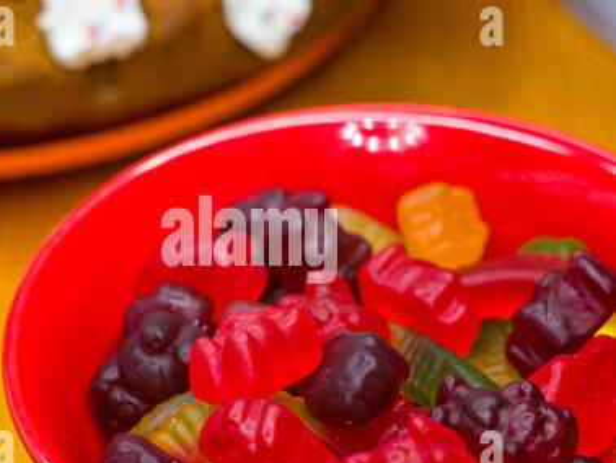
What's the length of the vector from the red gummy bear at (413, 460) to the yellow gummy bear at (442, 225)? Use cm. The distance separating the red gummy bear at (413, 460) and the yellow gummy bear at (442, 225) is roughly 5.4 cm.
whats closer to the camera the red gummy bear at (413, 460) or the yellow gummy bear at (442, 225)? Looking at the red gummy bear at (413, 460) and the yellow gummy bear at (442, 225), the camera sits closer to the red gummy bear.
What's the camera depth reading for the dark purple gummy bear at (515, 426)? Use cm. The scene depth at the dark purple gummy bear at (515, 426) is 16.6 cm.
